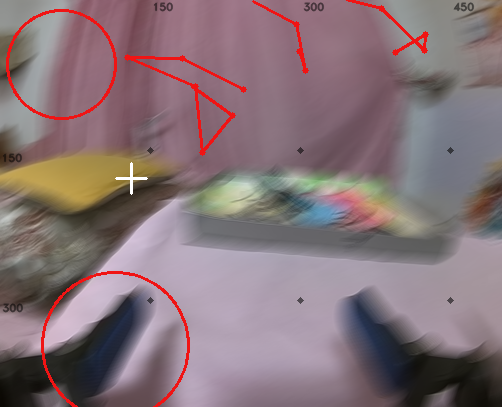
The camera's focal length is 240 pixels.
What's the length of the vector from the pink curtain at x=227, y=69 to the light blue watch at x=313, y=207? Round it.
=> approximately 1.26 m
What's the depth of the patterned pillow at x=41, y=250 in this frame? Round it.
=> approximately 0.34 m
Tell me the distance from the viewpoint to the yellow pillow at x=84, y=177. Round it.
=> approximately 0.46 m
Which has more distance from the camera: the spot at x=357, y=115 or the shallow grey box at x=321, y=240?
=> the spot at x=357, y=115
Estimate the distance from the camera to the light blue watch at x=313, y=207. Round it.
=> approximately 0.25 m
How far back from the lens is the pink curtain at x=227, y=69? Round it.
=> approximately 1.23 m
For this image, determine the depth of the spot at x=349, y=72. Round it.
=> approximately 1.17 m
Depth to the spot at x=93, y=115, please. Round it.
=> approximately 1.32 m
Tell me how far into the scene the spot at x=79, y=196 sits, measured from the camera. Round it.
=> approximately 0.39 m
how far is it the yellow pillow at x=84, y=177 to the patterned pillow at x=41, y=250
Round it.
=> approximately 0.19 m
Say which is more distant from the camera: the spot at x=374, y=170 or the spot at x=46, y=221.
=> the spot at x=374, y=170
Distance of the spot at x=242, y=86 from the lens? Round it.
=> approximately 1.25 m
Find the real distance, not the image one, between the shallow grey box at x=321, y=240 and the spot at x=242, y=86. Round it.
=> approximately 1.24 m
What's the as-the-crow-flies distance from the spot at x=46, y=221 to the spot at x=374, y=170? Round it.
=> approximately 1.55 m
